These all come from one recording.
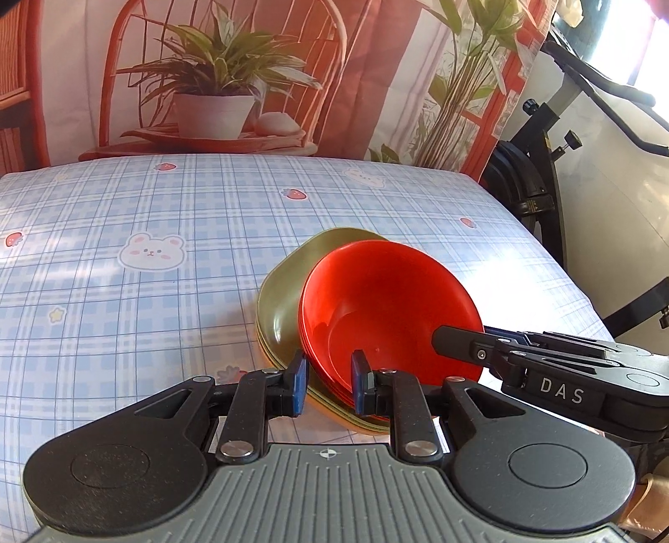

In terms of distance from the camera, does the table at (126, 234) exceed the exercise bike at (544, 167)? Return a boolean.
False

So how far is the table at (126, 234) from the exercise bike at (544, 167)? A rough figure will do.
The distance from the table at (126, 234) to the exercise bike at (544, 167) is 0.97 metres.

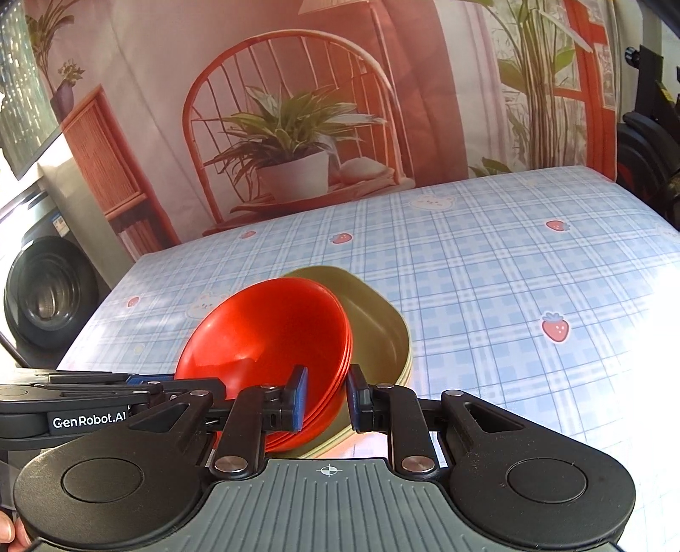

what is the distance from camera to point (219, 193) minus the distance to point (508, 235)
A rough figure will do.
The difference in camera distance, point (219, 193) minus point (508, 235), is 0.32 metres.

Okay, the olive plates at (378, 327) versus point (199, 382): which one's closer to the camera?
In the comparison between the olive plates at (378, 327) and point (199, 382), the closer to the camera is point (199, 382).

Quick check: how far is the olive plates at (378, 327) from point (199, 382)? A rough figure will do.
The direct distance between the olive plates at (378, 327) and point (199, 382) works out to 0.12 metres.

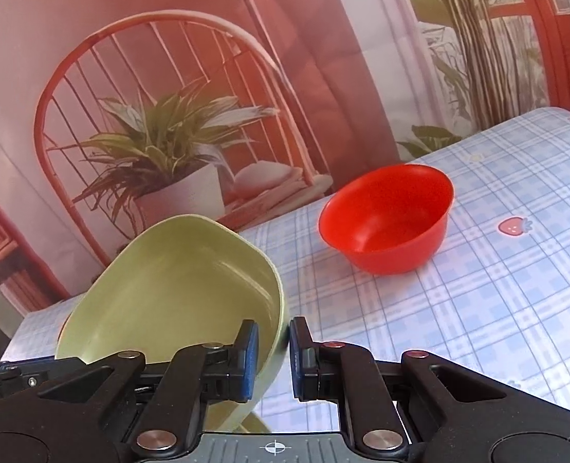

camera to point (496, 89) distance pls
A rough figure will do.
Point (496, 89) appears at a camera distance of 0.50 metres.

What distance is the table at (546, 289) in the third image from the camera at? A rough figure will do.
The depth of the table at (546, 289) in the third image is 0.23 metres.

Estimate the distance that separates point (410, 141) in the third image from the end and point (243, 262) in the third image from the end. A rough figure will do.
The estimated distance from point (243, 262) in the third image from the end to point (410, 141) in the third image from the end is 0.55 metres.

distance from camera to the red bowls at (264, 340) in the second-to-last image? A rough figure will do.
The camera sees the red bowls at (264, 340) in the second-to-last image at a depth of 0.20 metres.

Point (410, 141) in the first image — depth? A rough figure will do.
The camera sees point (410, 141) in the first image at a depth of 0.66 metres.

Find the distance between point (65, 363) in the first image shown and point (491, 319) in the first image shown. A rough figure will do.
As the crow flies, point (65, 363) in the first image shown to point (491, 319) in the first image shown is 0.41 metres.

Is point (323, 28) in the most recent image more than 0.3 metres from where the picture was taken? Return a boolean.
True

